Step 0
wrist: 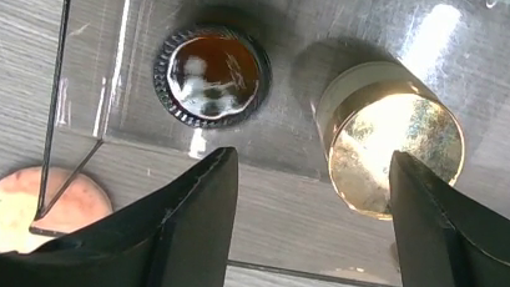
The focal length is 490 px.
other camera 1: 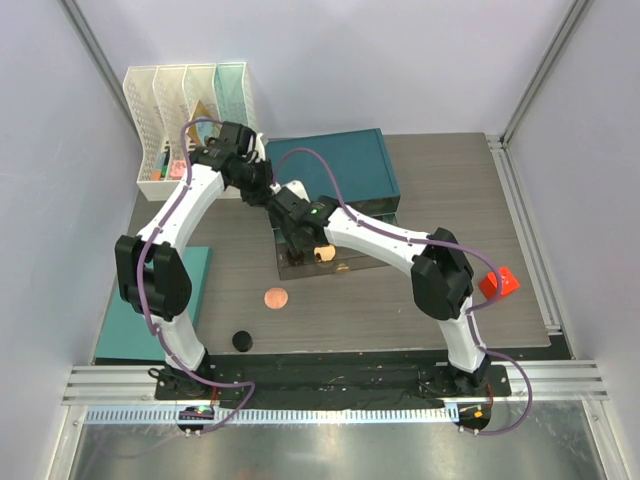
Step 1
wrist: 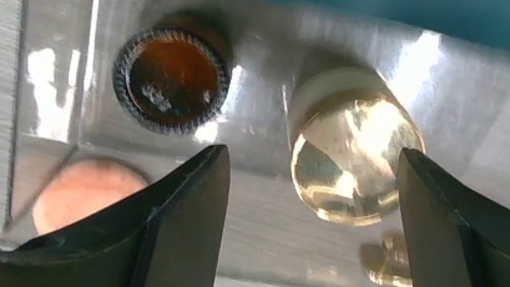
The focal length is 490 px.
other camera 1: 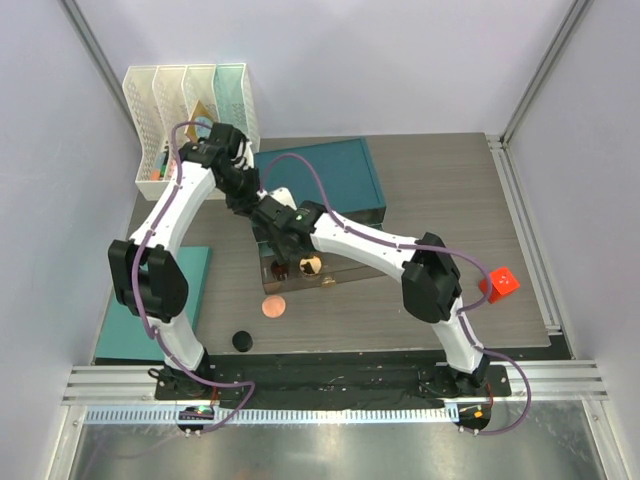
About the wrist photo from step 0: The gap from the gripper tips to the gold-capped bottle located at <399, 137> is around 4 centimeters.
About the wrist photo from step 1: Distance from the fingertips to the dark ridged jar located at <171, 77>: 7 centimeters.
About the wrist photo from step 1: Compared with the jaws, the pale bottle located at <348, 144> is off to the right.
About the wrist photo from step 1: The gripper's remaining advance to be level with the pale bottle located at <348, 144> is 2 centimeters.
